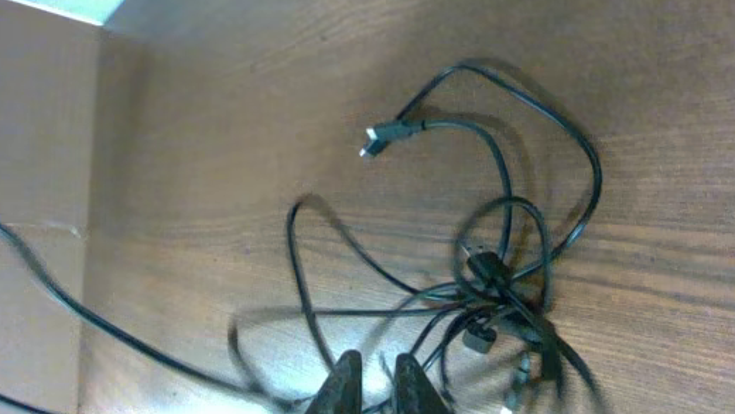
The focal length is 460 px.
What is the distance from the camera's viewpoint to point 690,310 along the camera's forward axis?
0.17 metres

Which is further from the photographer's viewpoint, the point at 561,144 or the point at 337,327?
the point at 337,327

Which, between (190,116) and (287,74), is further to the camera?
(190,116)

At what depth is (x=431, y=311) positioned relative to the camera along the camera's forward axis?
0.27m

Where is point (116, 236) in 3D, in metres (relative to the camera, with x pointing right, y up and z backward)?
(-0.415, -0.049, -0.771)

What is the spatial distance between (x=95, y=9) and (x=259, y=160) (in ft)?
2.25

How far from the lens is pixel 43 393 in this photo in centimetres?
88.1

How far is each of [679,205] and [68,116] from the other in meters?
1.04

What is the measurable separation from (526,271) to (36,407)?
1013 mm

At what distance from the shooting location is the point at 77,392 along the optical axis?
35.89 inches

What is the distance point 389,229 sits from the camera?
302mm

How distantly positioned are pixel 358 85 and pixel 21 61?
848 mm

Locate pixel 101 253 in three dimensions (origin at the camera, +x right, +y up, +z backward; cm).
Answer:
(-48.1, -8.4, -84.1)

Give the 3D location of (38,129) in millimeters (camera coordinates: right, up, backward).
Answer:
(-621, 147, -881)

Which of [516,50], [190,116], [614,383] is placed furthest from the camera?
[190,116]

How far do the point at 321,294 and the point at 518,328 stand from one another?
166mm

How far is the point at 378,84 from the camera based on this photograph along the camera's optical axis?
12.53 inches

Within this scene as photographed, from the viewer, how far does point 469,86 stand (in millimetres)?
261

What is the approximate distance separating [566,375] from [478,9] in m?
0.20

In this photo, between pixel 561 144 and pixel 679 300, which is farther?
pixel 561 144

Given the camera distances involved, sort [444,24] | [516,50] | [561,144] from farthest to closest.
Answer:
1. [444,24]
2. [516,50]
3. [561,144]

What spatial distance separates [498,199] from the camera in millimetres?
242

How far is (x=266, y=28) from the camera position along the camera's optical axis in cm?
44.0
